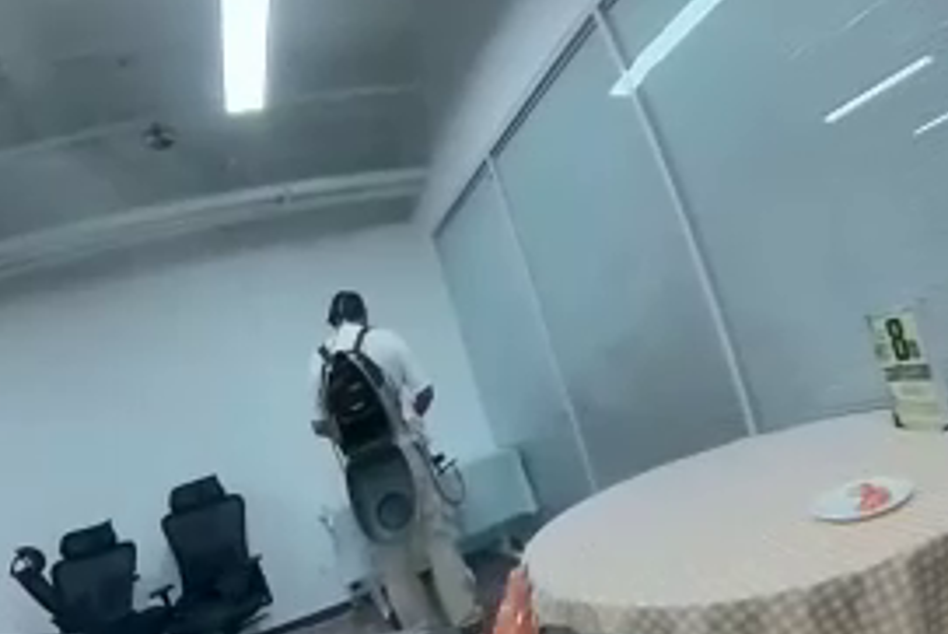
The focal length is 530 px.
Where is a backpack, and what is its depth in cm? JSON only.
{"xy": [351, 390], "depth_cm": 218.2}
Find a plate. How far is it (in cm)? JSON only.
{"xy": [872, 495], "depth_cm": 67.9}
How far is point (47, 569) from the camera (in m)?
2.52
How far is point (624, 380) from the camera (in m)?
2.23
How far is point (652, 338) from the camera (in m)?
2.01
